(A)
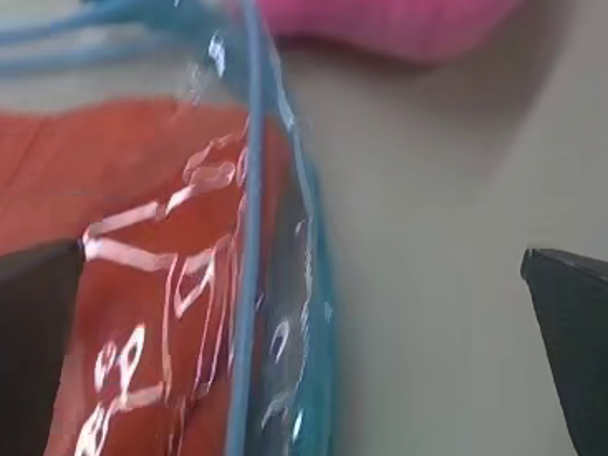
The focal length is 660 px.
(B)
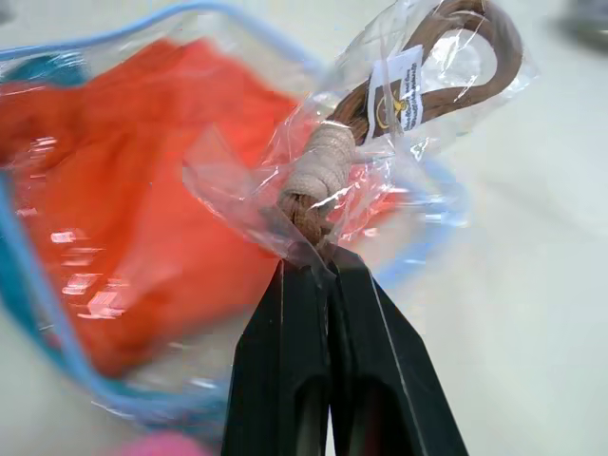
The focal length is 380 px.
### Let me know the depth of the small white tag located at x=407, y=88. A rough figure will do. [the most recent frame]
103 millimetres

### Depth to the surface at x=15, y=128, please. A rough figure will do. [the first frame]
182 millimetres

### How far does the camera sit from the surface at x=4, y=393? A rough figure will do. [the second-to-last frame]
68 millimetres

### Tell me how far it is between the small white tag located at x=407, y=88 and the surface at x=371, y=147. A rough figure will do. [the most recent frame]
19 millimetres

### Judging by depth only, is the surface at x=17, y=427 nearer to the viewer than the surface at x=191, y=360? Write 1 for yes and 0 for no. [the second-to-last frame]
1

